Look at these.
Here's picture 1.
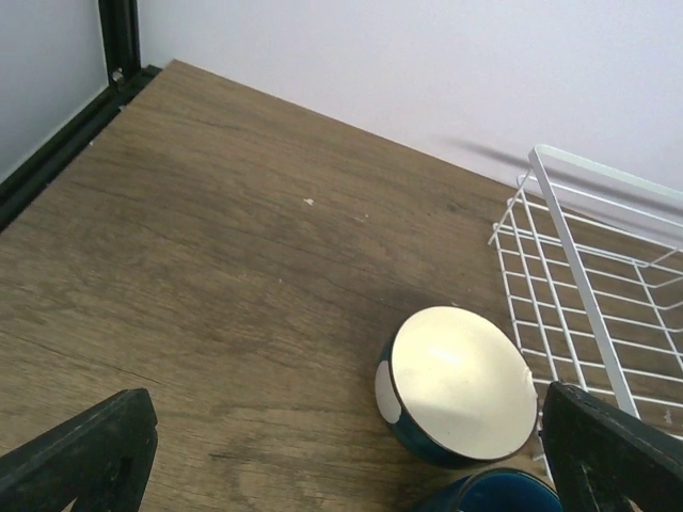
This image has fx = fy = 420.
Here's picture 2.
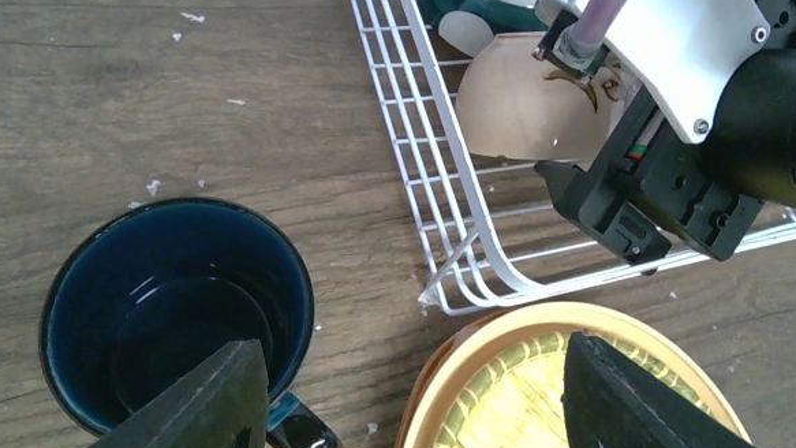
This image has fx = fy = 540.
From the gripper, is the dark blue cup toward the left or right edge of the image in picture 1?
right
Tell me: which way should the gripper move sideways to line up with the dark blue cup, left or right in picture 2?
left
